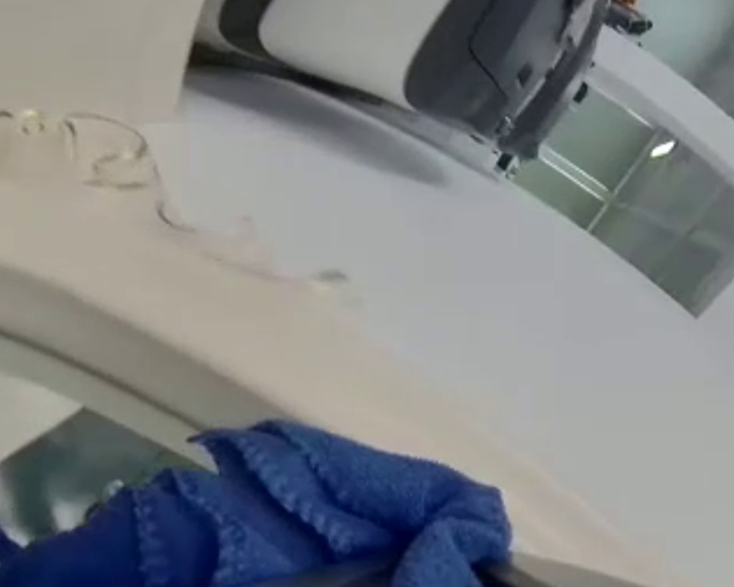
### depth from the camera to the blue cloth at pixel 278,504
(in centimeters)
Approx. 9.1 cm

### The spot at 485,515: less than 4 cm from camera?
No

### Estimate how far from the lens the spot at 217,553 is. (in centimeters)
Approx. 7.9 cm

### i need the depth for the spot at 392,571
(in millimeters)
Approx. 74 mm

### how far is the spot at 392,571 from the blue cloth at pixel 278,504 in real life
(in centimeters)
Approx. 3.8 cm

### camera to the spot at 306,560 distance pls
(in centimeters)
Approx. 8.3 cm

